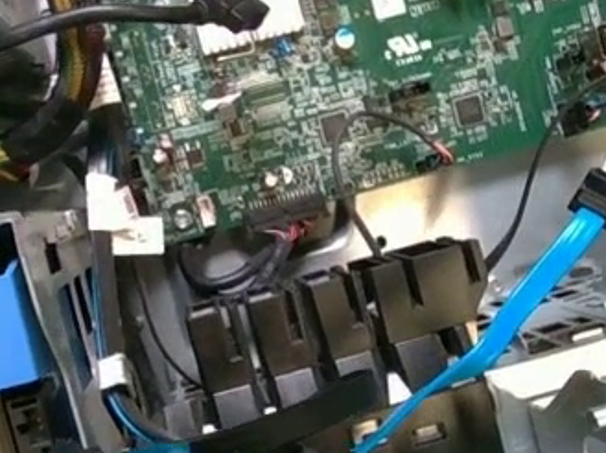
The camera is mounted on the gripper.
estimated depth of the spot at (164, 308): 32 cm
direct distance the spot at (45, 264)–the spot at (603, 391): 15 cm
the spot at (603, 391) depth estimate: 19 cm
